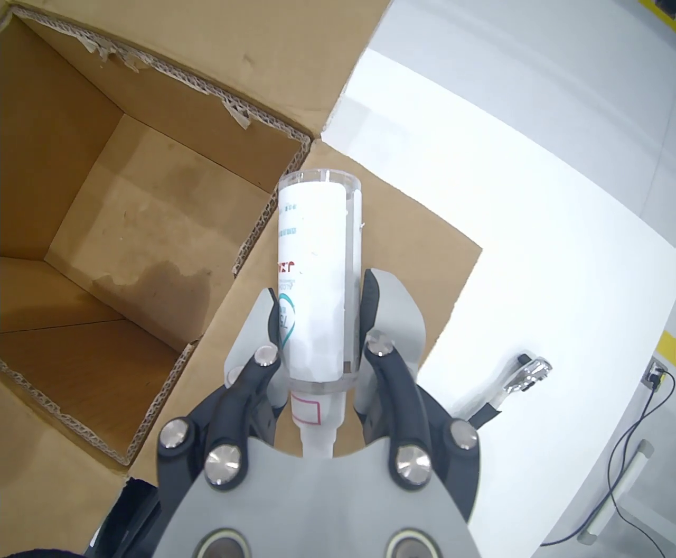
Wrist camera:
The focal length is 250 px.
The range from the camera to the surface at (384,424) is 71 millimeters.
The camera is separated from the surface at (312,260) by 102 millimeters.
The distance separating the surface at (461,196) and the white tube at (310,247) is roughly 278 millimeters.
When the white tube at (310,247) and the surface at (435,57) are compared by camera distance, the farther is the surface at (435,57).
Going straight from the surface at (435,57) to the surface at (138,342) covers 1284 millimeters.
